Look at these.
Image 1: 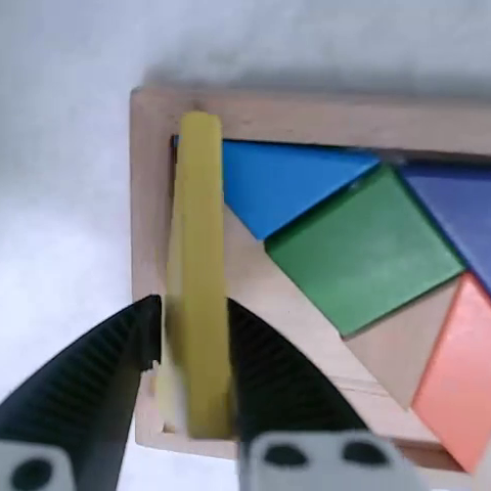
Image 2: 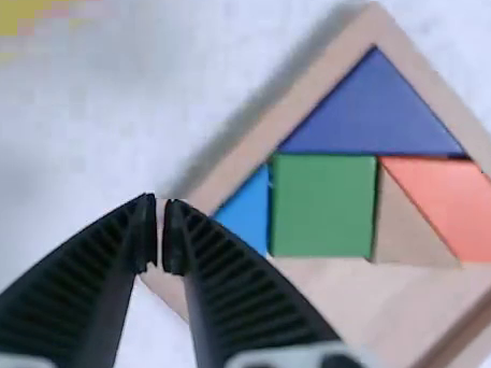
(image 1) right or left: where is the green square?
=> Right
